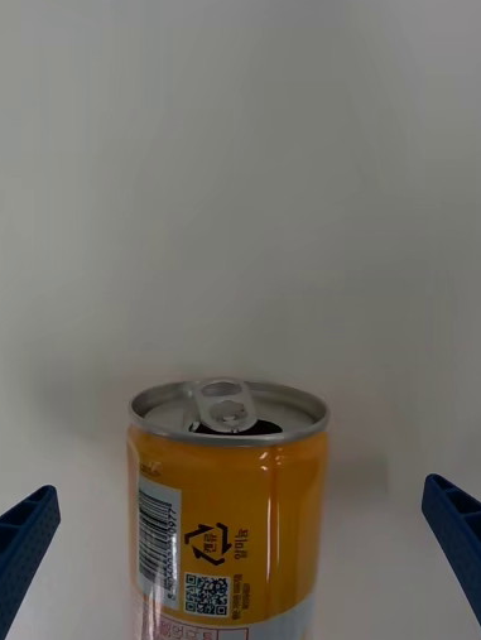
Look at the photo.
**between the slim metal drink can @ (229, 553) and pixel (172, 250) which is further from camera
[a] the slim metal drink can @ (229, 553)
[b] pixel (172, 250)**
b

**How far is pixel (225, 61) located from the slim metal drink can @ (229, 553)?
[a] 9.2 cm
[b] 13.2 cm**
b

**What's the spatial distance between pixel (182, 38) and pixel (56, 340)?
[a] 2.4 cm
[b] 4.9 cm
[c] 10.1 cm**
c

